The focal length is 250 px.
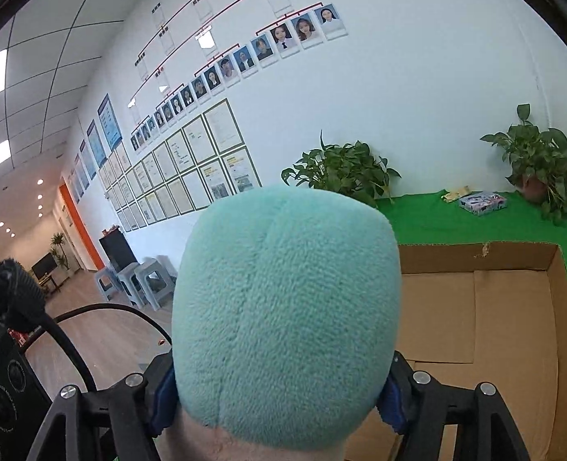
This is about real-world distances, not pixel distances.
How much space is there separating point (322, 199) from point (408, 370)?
7.2cm

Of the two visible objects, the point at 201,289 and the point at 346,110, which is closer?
the point at 201,289

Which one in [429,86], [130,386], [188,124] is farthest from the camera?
[188,124]

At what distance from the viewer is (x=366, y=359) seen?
0.067 metres

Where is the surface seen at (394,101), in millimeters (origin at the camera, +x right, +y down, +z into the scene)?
(641, -760, 1220)

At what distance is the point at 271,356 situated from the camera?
2.48 inches

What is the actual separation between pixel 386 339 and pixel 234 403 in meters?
0.052

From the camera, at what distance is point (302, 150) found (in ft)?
5.550

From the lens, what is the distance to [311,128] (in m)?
1.576

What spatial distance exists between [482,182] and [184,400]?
1677 millimetres

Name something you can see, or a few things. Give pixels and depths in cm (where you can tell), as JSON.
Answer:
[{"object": "green table", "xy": [440, 223]}, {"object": "small colourful box", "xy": [481, 202]}, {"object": "toy", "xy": [289, 317], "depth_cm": 6.6}]

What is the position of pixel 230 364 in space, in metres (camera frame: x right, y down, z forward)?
(-0.015, 0.038, 0.064)

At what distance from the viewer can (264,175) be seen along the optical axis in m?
1.959

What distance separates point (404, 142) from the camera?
1308 millimetres

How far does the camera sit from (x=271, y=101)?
1621 millimetres

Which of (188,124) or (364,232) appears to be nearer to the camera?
(364,232)

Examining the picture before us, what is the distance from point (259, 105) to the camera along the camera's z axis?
168.2 centimetres

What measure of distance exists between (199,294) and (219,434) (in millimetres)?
49
